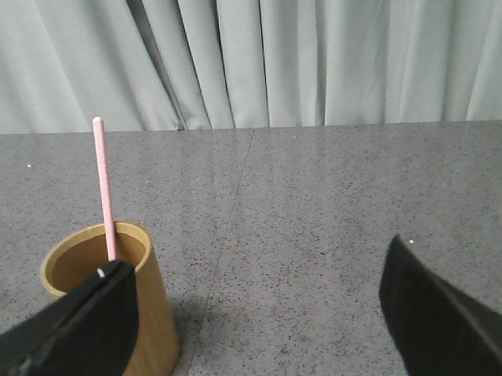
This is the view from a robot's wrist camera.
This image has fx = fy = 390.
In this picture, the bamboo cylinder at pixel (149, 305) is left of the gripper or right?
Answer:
That's left.
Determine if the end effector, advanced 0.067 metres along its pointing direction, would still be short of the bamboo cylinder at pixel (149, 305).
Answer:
yes
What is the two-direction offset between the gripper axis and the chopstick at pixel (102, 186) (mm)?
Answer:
You'd move 124 millimetres left and 46 millimetres down.
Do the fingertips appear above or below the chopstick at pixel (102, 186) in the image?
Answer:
In the image, the fingertips are below the chopstick at pixel (102, 186).
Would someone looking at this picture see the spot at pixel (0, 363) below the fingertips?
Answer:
Yes.
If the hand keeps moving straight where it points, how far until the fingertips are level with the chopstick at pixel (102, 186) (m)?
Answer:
0.196 metres ahead.
